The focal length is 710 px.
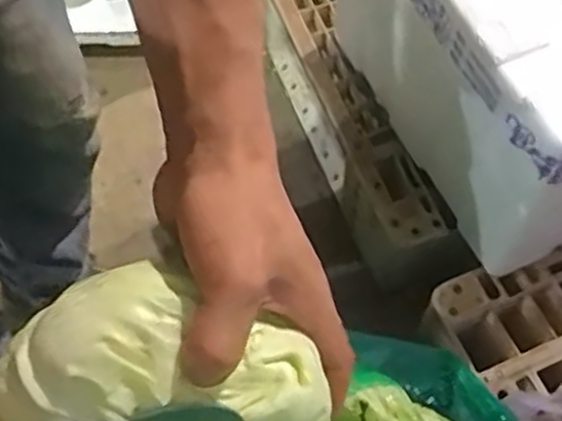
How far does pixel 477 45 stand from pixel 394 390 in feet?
1.080

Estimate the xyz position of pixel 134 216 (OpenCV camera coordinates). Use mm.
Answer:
(-209, 10, 1034)

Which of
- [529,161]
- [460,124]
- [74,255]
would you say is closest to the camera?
[529,161]

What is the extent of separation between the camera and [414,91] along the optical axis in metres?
0.818

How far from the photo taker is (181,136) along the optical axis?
345 mm

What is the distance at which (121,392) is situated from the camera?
0.324m

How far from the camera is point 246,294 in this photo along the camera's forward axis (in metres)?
0.309

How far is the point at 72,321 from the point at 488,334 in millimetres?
567

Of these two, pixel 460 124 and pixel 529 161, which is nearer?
pixel 529 161

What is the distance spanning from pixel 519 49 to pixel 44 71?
40.8 centimetres

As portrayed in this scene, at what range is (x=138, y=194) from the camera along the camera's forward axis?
1053mm

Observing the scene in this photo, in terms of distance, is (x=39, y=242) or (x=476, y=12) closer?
(x=476, y=12)

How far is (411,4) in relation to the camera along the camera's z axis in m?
0.745

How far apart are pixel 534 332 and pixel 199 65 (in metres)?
0.598

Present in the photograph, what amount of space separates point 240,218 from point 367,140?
0.629m

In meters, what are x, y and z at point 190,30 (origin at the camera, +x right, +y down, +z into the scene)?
(-0.041, -0.081, 0.336)

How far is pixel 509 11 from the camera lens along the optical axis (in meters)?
0.671

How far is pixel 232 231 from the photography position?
314 mm

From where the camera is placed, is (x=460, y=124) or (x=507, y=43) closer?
(x=507, y=43)

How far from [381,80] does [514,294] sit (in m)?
0.313

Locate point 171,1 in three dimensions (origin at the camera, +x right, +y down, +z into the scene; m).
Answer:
(-0.049, -0.094, 0.335)

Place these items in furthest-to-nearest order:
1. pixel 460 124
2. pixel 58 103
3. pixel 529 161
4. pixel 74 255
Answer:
pixel 74 255 > pixel 460 124 > pixel 529 161 > pixel 58 103

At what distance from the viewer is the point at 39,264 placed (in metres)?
0.816
